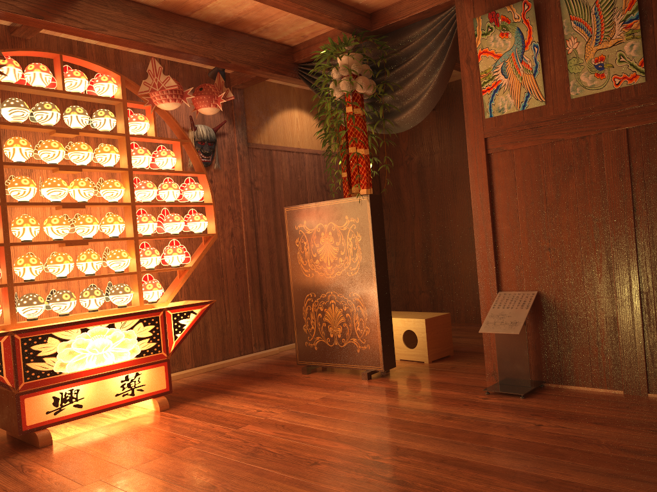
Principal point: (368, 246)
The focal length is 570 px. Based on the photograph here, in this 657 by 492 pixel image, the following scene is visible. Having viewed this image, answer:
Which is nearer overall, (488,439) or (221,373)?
(488,439)

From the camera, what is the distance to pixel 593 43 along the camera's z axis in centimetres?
301

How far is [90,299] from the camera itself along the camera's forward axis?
3.38 metres

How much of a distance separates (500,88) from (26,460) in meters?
3.22

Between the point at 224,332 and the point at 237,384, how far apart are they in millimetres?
891

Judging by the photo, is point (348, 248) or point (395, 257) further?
point (395, 257)

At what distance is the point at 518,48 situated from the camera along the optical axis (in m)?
3.26

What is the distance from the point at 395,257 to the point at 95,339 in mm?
3768

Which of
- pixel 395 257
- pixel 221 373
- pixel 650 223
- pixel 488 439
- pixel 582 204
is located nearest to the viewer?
pixel 488 439

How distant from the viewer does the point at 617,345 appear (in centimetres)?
306

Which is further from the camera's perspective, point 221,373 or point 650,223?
point 221,373

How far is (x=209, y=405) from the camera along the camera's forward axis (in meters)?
3.52

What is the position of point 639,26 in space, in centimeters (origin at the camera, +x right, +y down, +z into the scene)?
(137, -111, 286)

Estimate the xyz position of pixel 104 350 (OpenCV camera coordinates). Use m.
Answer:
(-1.53, 0.61, 3.30)

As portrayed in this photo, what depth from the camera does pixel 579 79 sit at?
3073mm

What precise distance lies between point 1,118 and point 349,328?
2649 mm

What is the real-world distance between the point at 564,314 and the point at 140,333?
253 centimetres

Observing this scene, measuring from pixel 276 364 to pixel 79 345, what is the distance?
5.70ft

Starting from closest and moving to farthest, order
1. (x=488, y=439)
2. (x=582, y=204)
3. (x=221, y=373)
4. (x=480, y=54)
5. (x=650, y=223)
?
(x=488, y=439) → (x=650, y=223) → (x=582, y=204) → (x=480, y=54) → (x=221, y=373)

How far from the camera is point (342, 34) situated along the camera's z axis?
3.85 meters

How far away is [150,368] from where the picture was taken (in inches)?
138

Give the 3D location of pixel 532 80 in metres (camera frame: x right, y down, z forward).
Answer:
(0.94, -0.95, 3.24)

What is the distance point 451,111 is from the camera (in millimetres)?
5925
